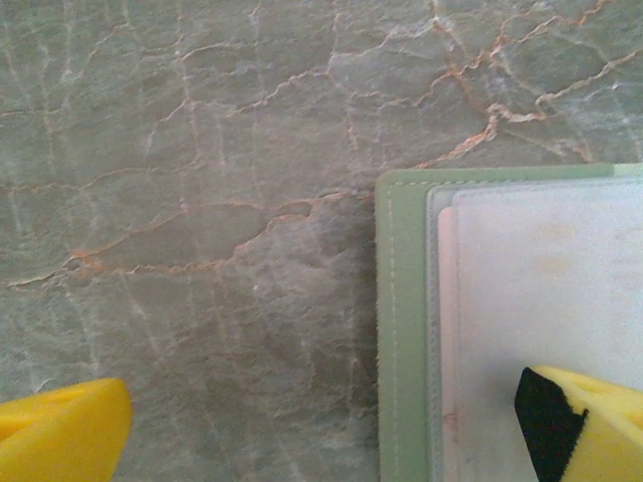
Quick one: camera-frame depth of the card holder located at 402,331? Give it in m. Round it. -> It's roughly 0.11 m from the lens.
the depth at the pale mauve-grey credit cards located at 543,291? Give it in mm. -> I'd say 92 mm.
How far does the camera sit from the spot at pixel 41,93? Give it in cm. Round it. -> Its depth is about 12 cm.
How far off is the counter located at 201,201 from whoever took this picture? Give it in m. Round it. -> Maybe 0.11 m.
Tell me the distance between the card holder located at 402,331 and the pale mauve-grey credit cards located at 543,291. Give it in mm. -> 36 mm
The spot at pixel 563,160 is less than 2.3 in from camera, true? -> no
